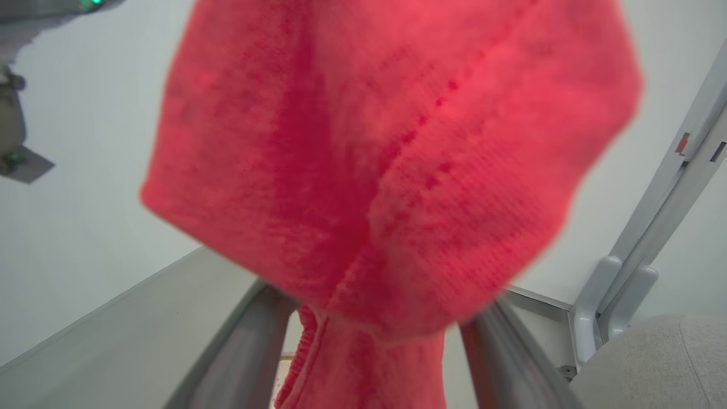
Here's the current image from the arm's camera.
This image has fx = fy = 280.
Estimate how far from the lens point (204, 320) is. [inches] 25.9 in
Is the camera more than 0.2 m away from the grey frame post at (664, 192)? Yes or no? Yes
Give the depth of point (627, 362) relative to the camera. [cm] 32.8 cm
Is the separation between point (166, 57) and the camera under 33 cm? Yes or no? No
